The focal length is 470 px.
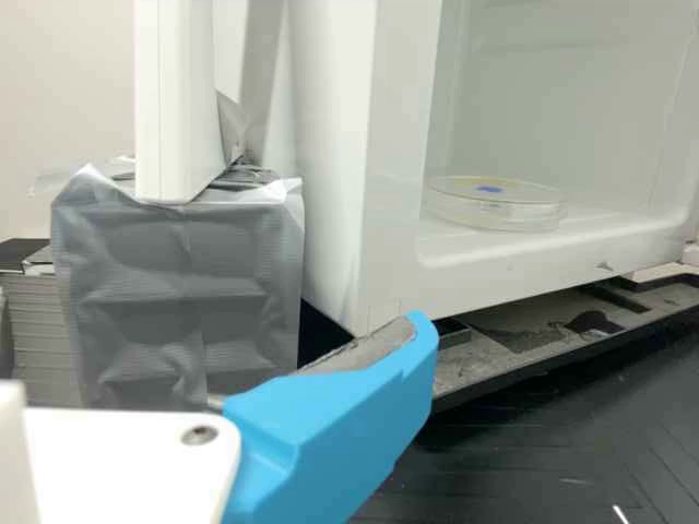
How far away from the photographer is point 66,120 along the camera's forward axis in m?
0.52

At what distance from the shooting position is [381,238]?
0.21 metres

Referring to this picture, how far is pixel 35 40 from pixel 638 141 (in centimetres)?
57.5

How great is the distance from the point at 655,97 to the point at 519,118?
119mm

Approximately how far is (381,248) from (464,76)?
1.206 ft

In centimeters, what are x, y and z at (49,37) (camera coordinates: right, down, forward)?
(-31.2, -23.1, 49.3)

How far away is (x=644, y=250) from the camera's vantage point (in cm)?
32.9

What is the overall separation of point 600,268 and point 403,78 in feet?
0.64

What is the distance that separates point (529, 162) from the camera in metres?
0.45

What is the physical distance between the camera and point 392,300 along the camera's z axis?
21.8 centimetres

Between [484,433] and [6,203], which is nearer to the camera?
[484,433]

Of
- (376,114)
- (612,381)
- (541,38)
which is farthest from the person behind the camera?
(541,38)

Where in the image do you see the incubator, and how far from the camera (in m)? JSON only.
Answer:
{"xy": [481, 273], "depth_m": 0.247}

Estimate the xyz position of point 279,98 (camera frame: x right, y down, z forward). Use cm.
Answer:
(-3.8, -8.3, 24.1)

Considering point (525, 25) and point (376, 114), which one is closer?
point (376, 114)

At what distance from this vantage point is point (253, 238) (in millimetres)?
193

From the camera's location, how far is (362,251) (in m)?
0.20

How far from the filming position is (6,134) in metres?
0.52
